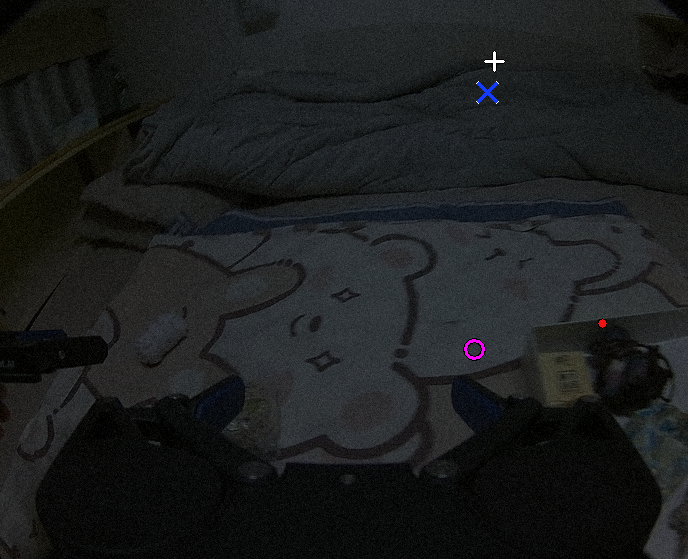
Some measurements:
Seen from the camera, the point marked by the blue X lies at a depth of 0.713 m.
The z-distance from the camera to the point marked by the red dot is 0.242 m.
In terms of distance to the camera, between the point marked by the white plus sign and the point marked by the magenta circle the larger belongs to the point marked by the white plus sign.
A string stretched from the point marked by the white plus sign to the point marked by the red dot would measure 1.056 m.
